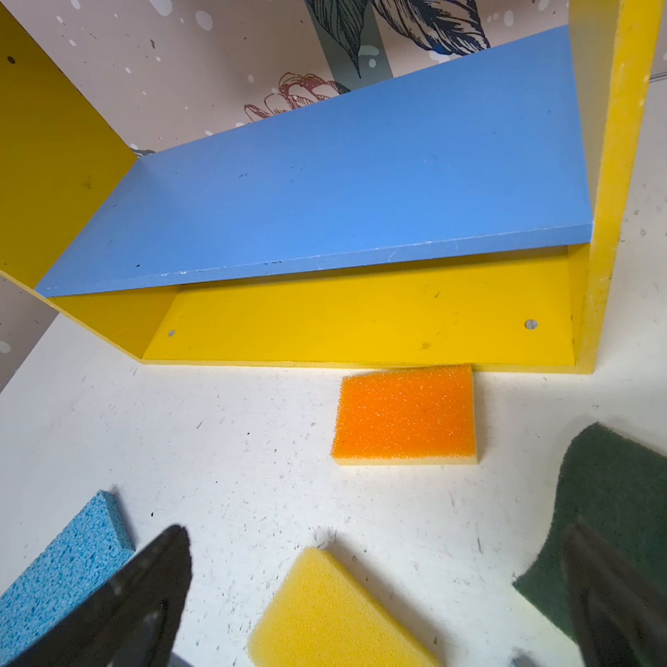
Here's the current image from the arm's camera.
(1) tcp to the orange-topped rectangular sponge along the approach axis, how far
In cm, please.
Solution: Around 17.8 cm
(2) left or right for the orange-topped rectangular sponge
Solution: Right
